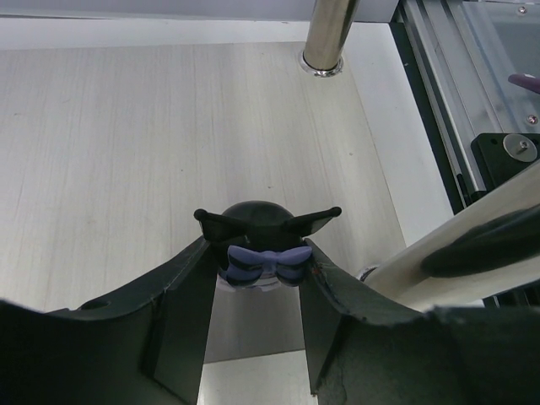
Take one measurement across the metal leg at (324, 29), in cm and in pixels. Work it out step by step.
Actual size: about 2.3 cm
Opposite edges: (310, 25), (346, 37)
Size in pixels = sqrt((346 - 310)^2 + (37 - 25)^2) = 38 px
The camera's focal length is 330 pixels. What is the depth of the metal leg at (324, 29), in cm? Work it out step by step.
Distance = focal length * actual size / size in pixels = 330 * 2.3 / 38 = 20.0 cm
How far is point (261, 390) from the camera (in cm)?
14.5
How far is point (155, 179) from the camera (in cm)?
18.0
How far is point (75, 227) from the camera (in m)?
0.17
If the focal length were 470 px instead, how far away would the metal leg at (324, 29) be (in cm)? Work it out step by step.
Distance = focal length * actual size / size in pixels = 470 * 2.3 / 38 = 28.4 cm
